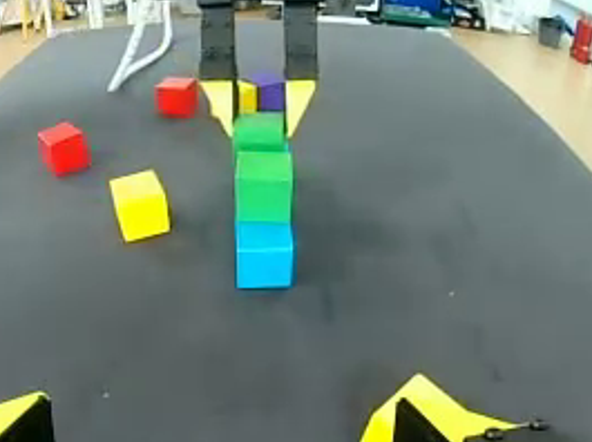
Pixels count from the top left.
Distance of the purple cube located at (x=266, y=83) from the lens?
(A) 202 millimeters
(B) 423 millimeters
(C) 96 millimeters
B
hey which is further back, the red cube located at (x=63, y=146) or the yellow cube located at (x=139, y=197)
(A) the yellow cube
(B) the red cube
B
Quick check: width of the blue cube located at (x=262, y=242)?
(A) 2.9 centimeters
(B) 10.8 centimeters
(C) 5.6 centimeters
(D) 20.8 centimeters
A
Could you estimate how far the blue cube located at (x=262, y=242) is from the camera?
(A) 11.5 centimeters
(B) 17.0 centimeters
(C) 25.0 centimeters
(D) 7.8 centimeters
C
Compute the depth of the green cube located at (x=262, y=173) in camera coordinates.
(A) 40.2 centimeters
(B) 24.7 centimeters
B
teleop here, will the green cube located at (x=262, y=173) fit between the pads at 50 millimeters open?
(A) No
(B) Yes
B
